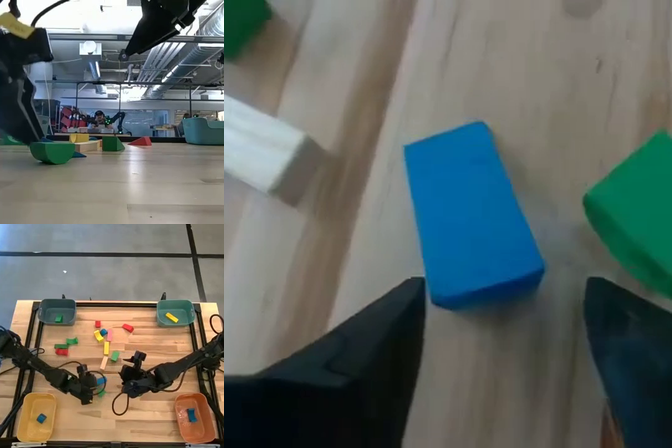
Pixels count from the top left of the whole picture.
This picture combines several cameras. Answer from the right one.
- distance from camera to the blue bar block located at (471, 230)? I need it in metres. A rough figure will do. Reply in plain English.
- In camera coordinates, the blue bar block located at (471, 230) has a depth of 0.11 metres.
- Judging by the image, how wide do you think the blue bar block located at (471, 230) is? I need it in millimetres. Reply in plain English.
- The blue bar block located at (471, 230) measures 29 millimetres across.
